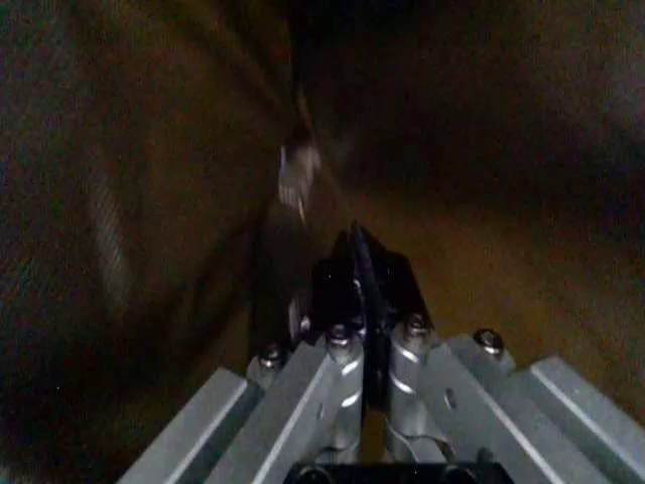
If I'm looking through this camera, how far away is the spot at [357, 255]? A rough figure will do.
0.12 m
